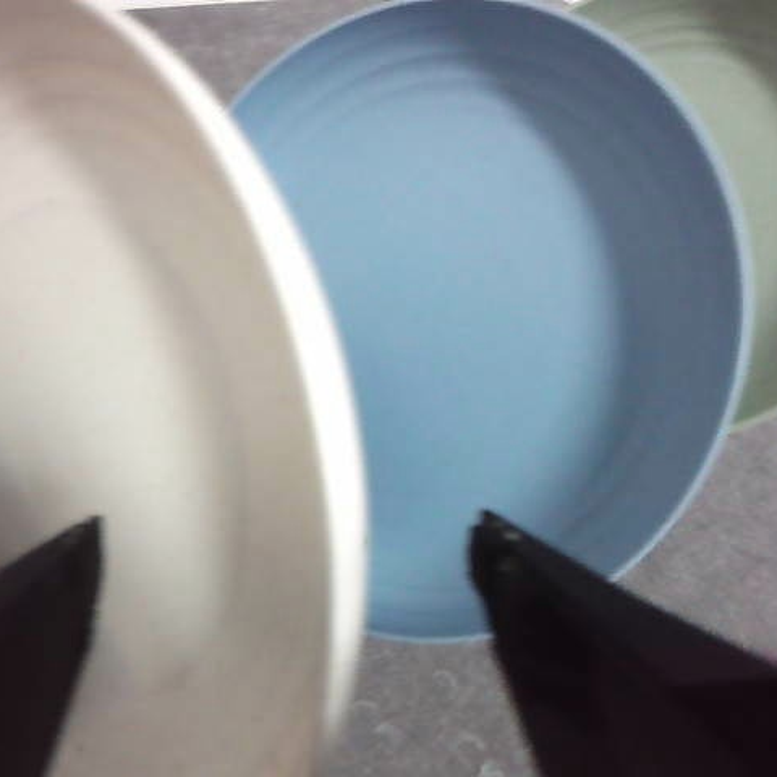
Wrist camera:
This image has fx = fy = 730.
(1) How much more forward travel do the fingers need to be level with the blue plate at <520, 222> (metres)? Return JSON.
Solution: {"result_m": 0.128}
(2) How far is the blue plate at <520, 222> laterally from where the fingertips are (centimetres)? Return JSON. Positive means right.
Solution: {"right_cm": 7.5}
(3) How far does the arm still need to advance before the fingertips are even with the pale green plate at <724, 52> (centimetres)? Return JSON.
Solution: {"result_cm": 22.9}
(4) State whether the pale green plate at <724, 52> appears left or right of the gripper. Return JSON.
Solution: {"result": "right"}
